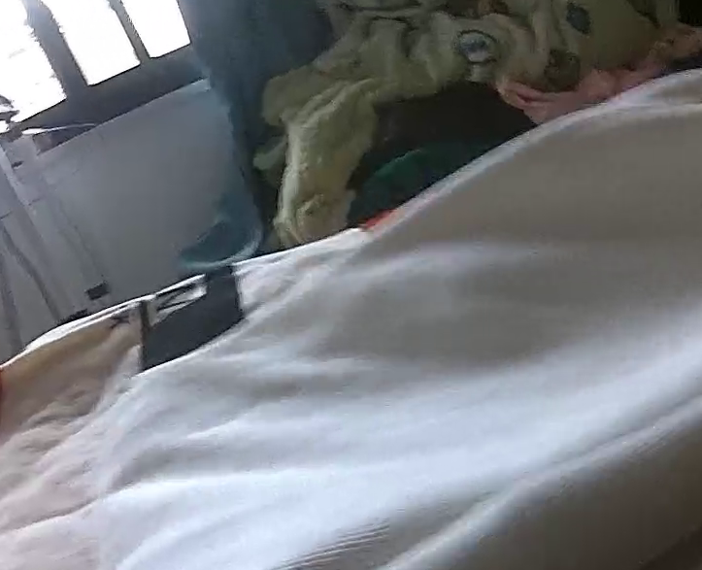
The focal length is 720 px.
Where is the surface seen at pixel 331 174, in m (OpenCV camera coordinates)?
(-0.029, -0.198, 1.292)

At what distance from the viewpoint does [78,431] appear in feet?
1.55

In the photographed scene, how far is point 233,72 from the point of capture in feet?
5.07

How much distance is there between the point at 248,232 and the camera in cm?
147.8

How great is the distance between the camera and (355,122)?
4.336 feet

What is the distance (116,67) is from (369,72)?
0.69 m

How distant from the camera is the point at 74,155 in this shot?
1.57 meters

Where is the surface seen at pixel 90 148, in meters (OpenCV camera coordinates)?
(-0.573, -0.332, 1.576)

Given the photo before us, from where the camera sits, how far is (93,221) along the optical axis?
1.58 m

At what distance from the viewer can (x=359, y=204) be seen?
1.28 meters

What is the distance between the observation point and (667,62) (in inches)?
49.84

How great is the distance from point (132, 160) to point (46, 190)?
20.7 centimetres

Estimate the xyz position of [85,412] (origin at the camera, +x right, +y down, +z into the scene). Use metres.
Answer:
(-0.191, 0.089, 0.495)

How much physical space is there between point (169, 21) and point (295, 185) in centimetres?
71.0

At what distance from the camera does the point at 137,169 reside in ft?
5.24
